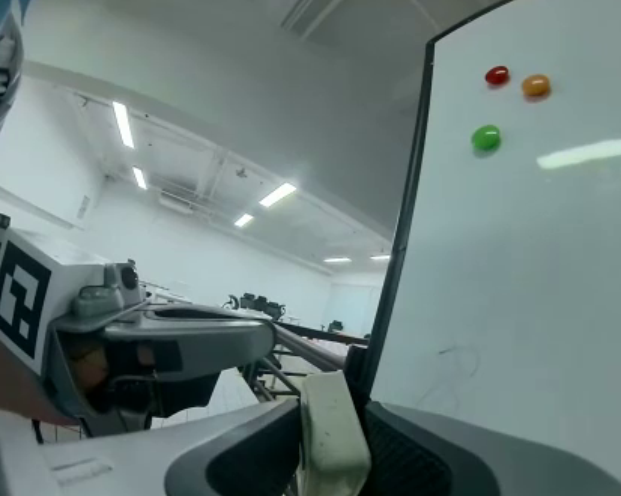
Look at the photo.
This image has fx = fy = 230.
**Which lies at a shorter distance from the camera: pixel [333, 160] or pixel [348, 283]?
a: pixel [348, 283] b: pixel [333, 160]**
b: pixel [333, 160]

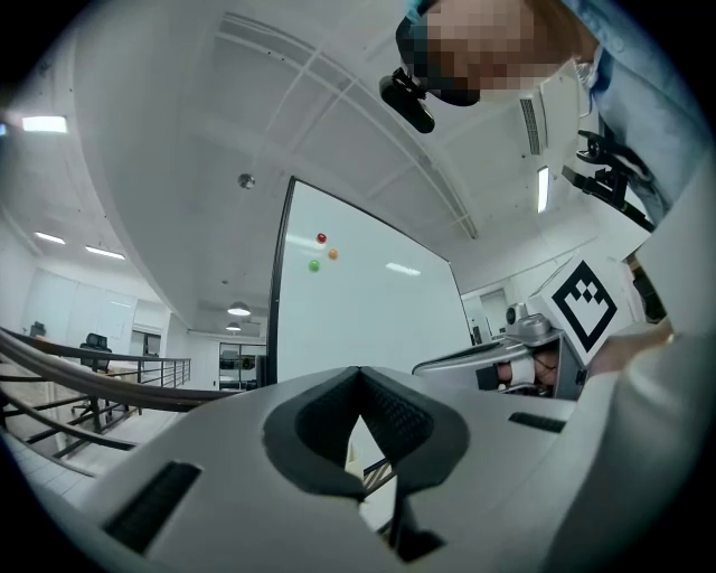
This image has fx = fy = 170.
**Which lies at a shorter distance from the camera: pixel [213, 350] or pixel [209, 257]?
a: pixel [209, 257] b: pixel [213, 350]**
a: pixel [209, 257]

